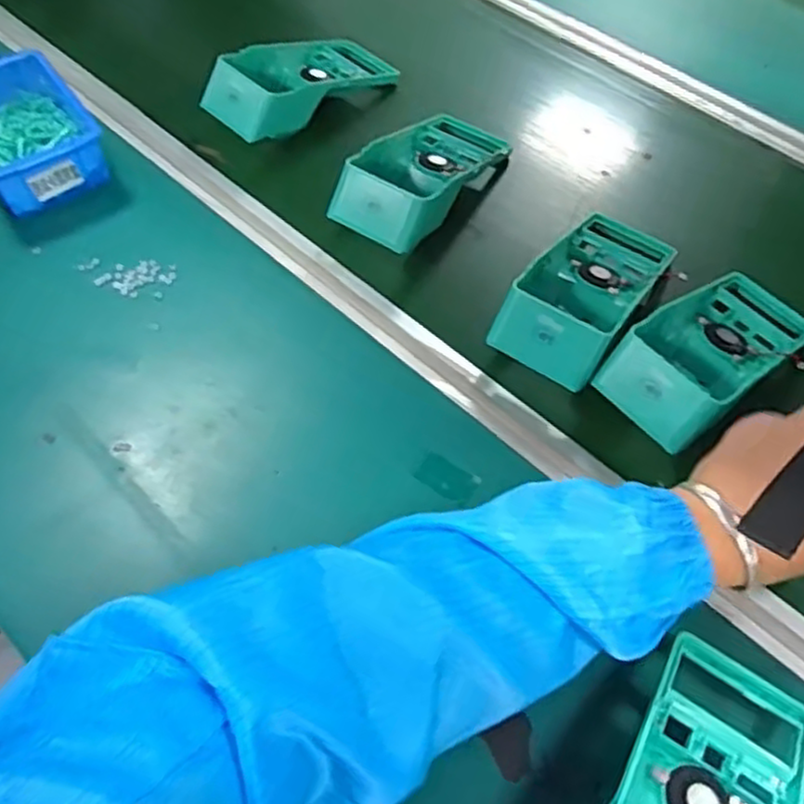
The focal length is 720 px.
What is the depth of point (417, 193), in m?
0.601
